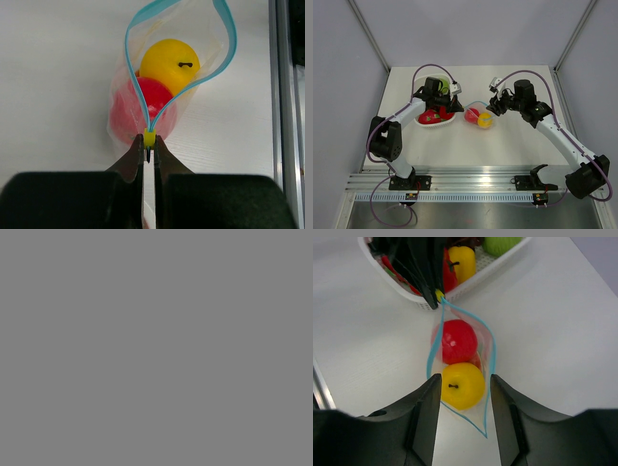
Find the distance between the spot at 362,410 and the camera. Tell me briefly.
The depth of the spot at 362,410 is 35.5 cm.

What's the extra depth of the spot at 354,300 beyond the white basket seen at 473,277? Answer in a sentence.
In this image, the spot at 354,300 is behind the white basket seen at 473,277 by roughly 5.5 cm.

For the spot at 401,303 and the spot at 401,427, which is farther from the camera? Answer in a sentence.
Looking at the spot at 401,303 and the spot at 401,427, the one further back is the spot at 401,303.

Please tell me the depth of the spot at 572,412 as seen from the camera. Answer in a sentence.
From the viewpoint of this photo, the spot at 572,412 is 39.6 cm away.

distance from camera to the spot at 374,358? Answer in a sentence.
Judging by eye, the spot at 374,358 is 38.2 cm from the camera.

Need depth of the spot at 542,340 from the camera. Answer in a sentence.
The spot at 542,340 has a depth from the camera of 43.1 cm.

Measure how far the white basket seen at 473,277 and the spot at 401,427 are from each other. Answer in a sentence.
A string stretched from the white basket seen at 473,277 to the spot at 401,427 would measure 33.9 cm.

